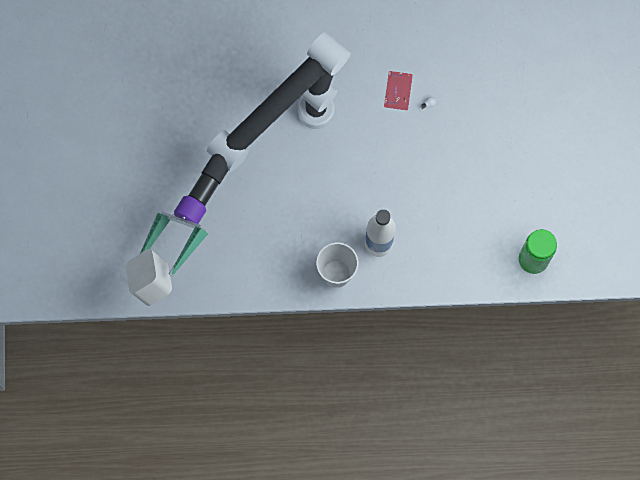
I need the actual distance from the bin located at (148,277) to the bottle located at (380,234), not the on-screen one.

1.6 ft

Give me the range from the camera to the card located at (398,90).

13.2 ft

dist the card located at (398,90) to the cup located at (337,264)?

1.4 ft

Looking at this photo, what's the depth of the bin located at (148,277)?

12.3 ft

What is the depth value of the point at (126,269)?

12.5 ft

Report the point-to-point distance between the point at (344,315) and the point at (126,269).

3.4 ft

